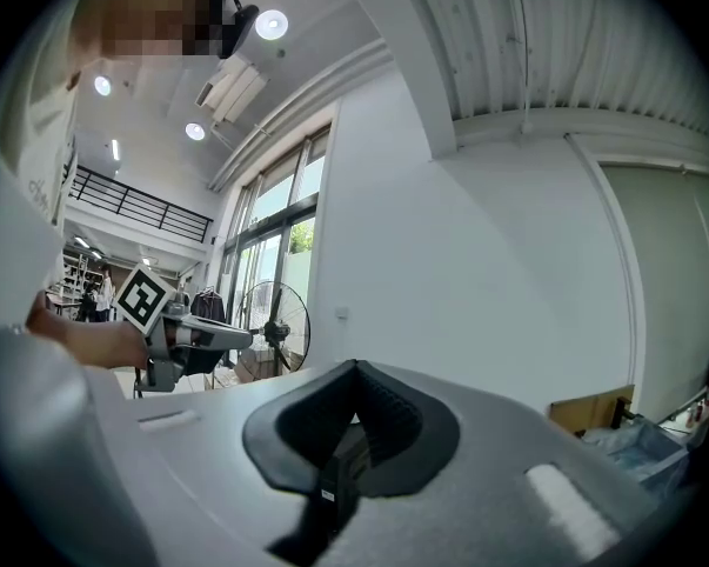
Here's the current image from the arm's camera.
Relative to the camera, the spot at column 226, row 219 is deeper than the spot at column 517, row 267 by two hundred ninety-five centimetres.
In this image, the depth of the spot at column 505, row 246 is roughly seventy-nine centimetres.
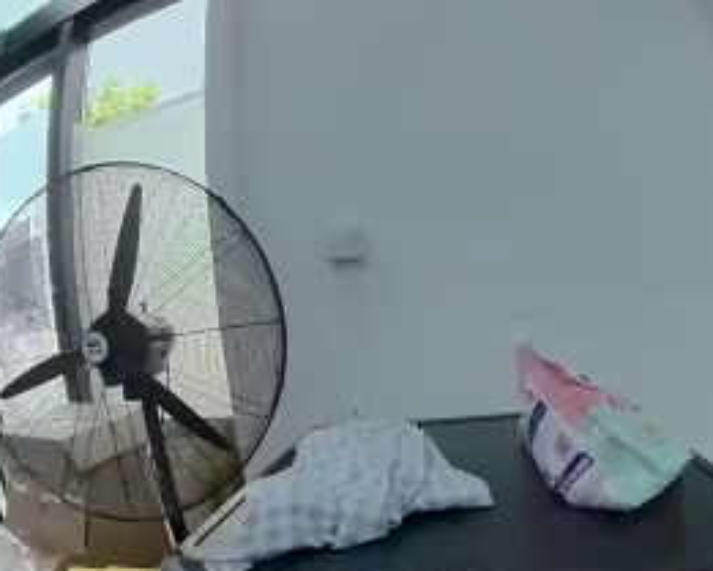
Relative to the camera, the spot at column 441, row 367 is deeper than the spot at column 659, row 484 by seventy-one centimetres.
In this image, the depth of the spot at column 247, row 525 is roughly thirty-three centimetres.
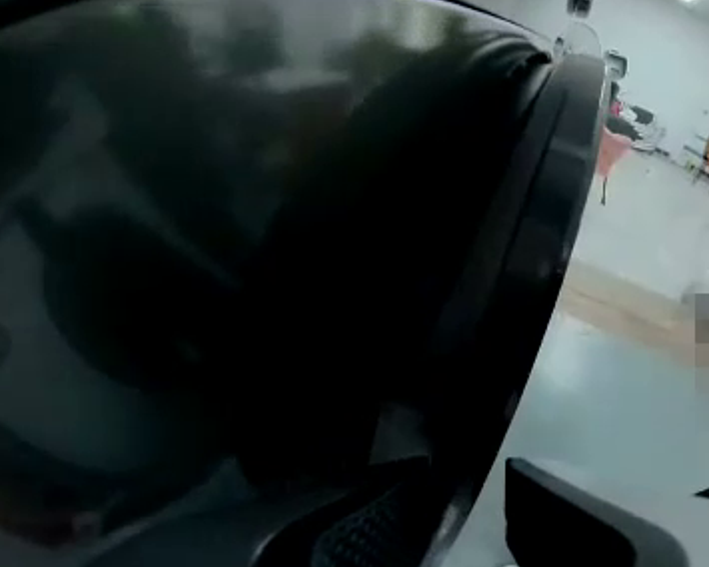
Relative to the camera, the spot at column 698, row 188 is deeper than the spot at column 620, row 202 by forty centimetres.
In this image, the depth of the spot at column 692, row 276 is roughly one hundred twenty-one centimetres.
